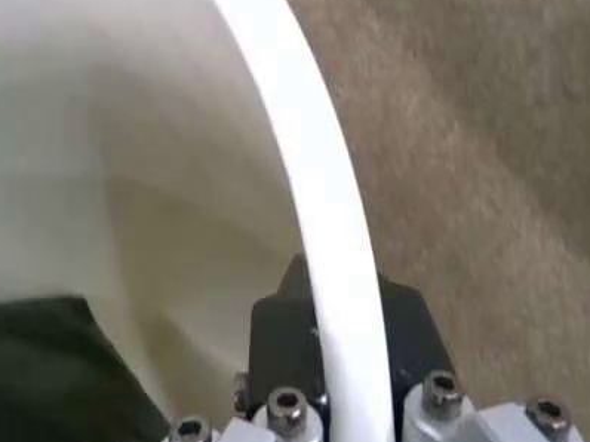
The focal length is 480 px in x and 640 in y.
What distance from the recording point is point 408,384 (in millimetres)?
95

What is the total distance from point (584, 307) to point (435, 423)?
314mm

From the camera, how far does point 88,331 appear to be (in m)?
0.223

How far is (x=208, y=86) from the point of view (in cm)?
15.9

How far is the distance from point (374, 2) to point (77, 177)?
1.047ft

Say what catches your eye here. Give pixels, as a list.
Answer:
- trash bin [307,171]

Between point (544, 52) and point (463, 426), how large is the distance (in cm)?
38.2

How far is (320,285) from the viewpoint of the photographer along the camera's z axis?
0.330ft

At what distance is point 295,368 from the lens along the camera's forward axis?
9.7 centimetres

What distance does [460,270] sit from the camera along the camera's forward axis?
369 mm

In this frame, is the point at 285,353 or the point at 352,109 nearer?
the point at 285,353

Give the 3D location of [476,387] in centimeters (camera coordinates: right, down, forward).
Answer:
(13.0, 9.0, 34.5)

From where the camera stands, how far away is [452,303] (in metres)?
0.364

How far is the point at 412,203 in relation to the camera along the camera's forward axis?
392mm

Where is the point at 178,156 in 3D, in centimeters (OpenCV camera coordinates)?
(-4.8, -1.9, 19.7)

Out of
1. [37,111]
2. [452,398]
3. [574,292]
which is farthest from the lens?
[574,292]

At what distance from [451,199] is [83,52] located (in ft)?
0.954

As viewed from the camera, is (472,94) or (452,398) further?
(472,94)
